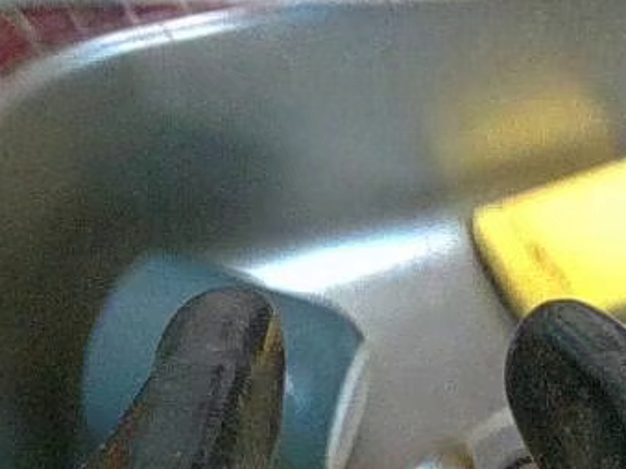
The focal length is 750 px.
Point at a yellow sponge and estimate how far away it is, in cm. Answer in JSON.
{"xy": [604, 239], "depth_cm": 35.6}
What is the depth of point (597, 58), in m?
0.32
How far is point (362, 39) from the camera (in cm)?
28.8
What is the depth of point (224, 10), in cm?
27.2
